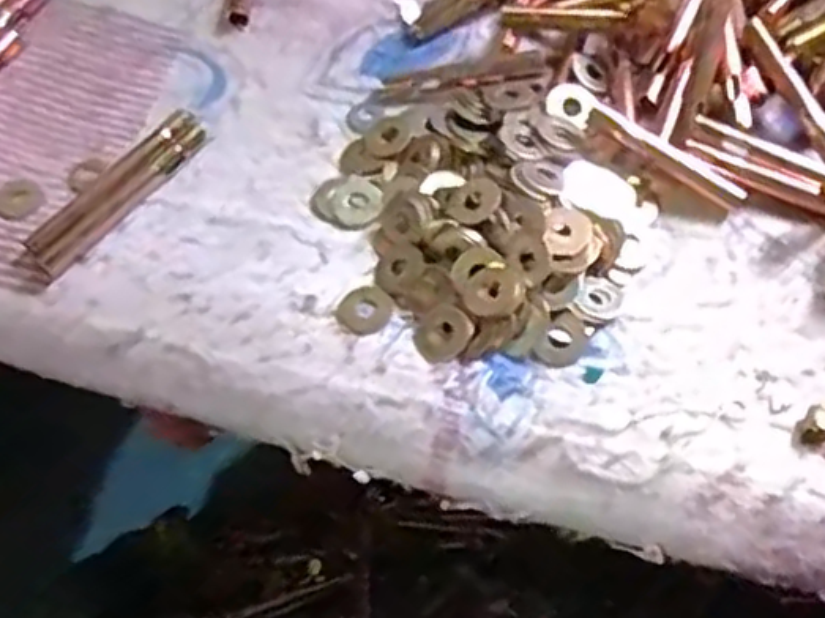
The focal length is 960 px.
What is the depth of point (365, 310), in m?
0.438
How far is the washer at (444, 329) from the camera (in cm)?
42.9
